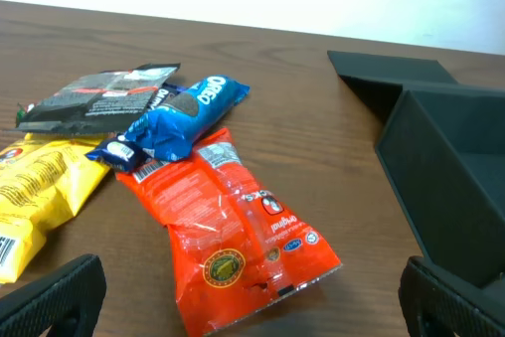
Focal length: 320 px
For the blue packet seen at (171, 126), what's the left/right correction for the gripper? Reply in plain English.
Seen from the wrist camera, the blue packet seen at (171, 126) is offset from the fingertips by 6.1 centimetres left.

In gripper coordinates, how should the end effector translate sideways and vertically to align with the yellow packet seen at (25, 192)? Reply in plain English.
To center the yellow packet seen at (25, 192) on the tool axis, the gripper moves 15.3 centimetres left and 4.4 centimetres down.

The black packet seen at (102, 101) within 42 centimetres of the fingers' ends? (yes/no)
Yes.

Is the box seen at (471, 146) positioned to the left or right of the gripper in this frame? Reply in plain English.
Aligning the TCP with the box requires a shift to the right.

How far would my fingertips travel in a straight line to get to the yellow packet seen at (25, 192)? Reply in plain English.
The Euclidean distance from the gripper fingertips to the yellow packet seen at (25, 192) is 19.6 centimetres.

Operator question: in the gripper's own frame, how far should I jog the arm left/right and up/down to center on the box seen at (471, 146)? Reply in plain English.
Aligning the claw with the box seen at (471, 146) in gripper coordinates takes 25.6 centimetres right and 7.8 centimetres down.

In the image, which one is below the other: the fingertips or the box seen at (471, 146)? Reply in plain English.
The fingertips appear below the box seen at (471, 146) in the image.

